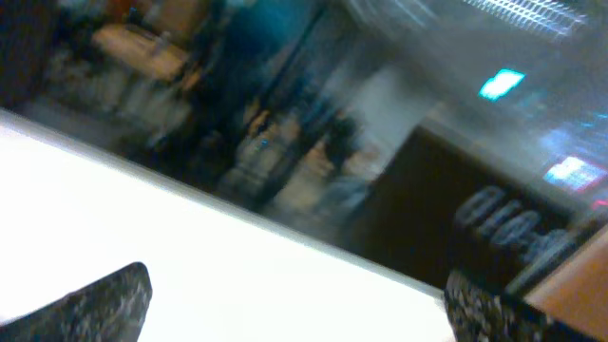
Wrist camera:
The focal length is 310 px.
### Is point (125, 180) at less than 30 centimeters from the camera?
no

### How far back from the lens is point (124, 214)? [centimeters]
approximately 57.4 centimeters

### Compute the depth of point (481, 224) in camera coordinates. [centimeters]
approximately 91.7 centimeters

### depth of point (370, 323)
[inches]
approximately 29.6 inches

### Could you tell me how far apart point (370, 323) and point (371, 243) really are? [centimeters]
approximately 27.2 centimeters

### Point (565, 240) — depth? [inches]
approximately 36.6 inches

